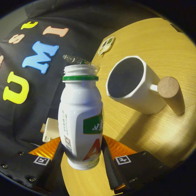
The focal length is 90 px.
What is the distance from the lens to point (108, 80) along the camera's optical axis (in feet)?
0.48

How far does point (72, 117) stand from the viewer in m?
0.08

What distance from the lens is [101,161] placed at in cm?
18.1

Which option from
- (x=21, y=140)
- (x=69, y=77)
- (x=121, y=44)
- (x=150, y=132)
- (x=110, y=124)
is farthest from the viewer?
(x=21, y=140)

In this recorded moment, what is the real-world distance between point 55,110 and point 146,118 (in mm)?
778

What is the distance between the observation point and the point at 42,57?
0.61m

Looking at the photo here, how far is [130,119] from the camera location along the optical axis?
188mm

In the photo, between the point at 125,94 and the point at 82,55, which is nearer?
the point at 125,94

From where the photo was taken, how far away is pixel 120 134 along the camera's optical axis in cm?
18.8

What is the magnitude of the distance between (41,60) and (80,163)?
0.88m

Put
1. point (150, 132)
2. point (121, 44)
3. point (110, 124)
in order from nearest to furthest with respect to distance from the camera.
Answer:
point (150, 132)
point (110, 124)
point (121, 44)

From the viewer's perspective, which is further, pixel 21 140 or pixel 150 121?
pixel 21 140

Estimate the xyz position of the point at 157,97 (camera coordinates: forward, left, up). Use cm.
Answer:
(10.0, -8.3, 0.1)

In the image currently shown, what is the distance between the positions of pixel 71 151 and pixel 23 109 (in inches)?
33.07

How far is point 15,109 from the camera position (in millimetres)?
552

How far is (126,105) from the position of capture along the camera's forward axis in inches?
4.61

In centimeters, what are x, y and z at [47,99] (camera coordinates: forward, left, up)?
(70.3, 45.2, -2.0)

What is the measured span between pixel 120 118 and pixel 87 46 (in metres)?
0.89

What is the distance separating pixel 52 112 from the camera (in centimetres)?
73.5

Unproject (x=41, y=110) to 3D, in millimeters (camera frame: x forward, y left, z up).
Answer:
(687, 517, -133)

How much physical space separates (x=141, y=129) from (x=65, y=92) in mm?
161

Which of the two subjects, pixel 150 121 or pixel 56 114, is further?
pixel 56 114

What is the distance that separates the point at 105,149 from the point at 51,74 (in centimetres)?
79.4
